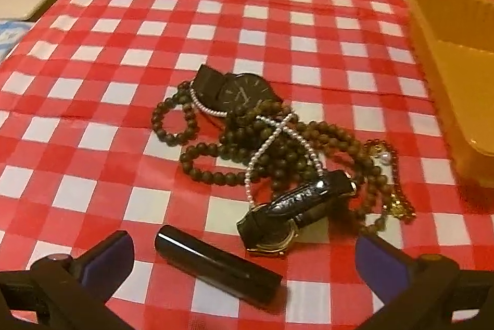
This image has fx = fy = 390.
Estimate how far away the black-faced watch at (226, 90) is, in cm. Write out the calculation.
Real span ≈ 7.1 cm
Edge pixels: (193, 84), (281, 100)
Span in the image = √((281 - 193)² + (100 - 84)²) = 89 px
Depth = focal length · real span / span in the image = 390 · 7.1 / 89 = 31.1 cm
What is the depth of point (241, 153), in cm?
27.4
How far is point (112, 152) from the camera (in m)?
0.277
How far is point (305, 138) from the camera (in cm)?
27.9
